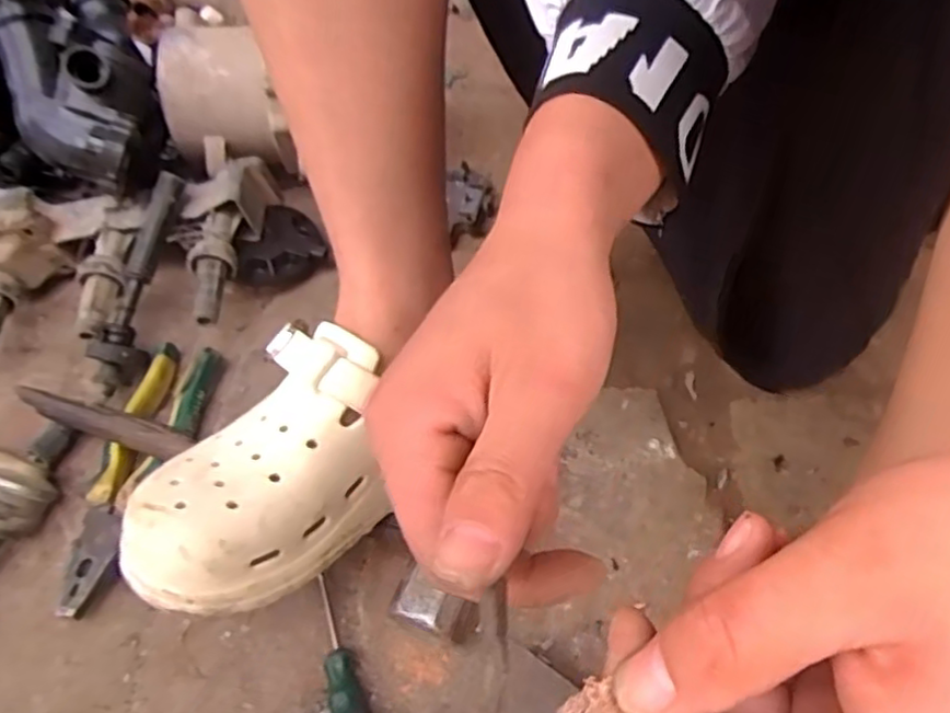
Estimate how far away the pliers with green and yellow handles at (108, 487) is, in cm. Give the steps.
Opposite edges: (211, 348), (56, 611)
Real span ≈ 20.1 cm
Span in the image = √((211 - 56)² + (611 - 348)²) = 305 px
Focal length ≈ 730 px
Depth = focal length × real span / span in the image = 730 × 20.1 / 305 = 48.1 cm
